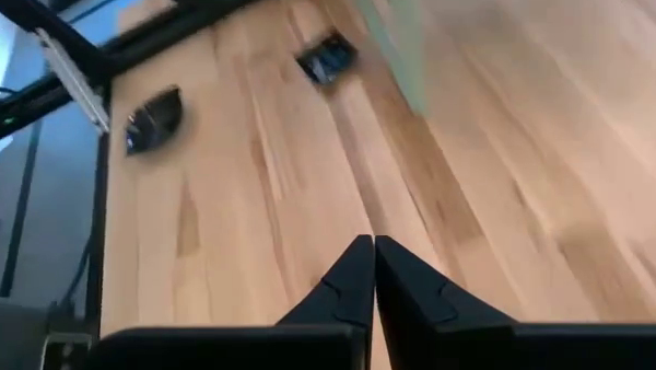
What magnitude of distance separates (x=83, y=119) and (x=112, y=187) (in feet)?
0.553

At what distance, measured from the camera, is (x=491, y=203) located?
0.971 ft

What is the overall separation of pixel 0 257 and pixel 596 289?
27.64 inches

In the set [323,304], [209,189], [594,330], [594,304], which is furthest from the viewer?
[209,189]

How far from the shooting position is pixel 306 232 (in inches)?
13.69

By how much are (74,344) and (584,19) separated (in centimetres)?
59.9

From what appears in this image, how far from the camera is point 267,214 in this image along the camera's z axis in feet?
1.224

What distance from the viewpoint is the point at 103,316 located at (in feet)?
1.290

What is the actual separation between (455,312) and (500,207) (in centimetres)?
26.4

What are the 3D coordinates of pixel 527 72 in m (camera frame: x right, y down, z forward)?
(0.193, -0.109, 0.333)

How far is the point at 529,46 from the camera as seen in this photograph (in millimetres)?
343

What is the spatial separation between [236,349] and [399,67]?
39.3 cm

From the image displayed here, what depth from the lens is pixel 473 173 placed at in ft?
1.024

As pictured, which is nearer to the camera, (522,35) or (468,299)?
(468,299)

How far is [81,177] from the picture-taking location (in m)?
0.508

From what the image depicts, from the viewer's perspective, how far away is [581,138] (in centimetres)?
29.1

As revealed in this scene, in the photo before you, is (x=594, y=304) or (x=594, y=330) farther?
(x=594, y=304)

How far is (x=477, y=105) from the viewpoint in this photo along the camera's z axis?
0.338m

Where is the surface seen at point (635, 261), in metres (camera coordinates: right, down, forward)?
(0.223, 0.055, 0.243)

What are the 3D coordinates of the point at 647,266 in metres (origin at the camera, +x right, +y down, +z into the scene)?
(0.228, 0.058, 0.239)

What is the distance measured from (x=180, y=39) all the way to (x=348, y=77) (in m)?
0.310

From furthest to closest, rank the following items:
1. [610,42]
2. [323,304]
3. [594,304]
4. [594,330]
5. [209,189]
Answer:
[209,189], [610,42], [594,304], [323,304], [594,330]

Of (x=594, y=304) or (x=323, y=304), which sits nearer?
(x=323, y=304)
